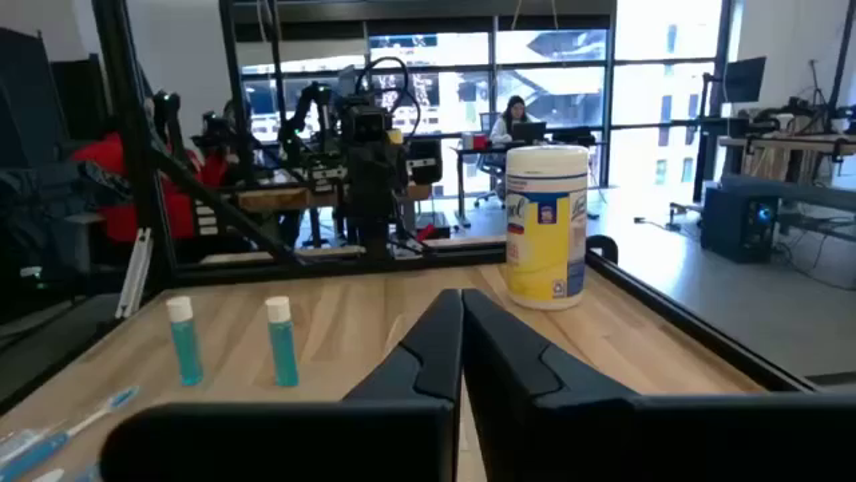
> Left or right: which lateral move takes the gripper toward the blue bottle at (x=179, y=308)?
Left.
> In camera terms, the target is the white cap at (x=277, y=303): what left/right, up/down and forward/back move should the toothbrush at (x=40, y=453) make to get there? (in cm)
17.5 cm right; 11.5 cm up; 6.8 cm forward.
